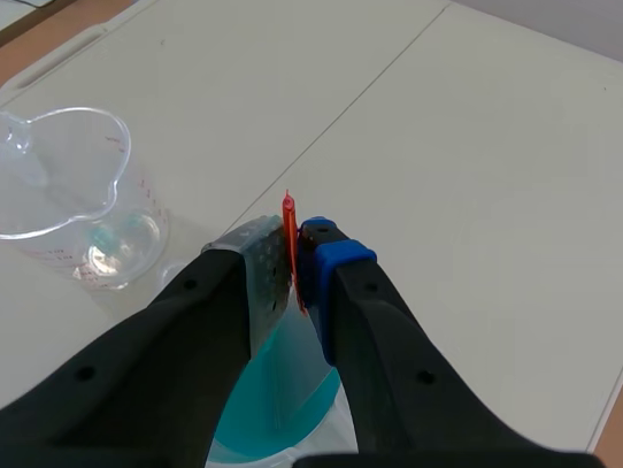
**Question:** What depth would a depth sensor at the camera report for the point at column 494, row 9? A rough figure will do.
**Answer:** Its depth is about 545 millimetres.

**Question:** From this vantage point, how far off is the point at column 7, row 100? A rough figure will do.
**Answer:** Roughly 408 millimetres.

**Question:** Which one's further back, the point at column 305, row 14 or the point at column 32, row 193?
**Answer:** The point at column 305, row 14 is further away.

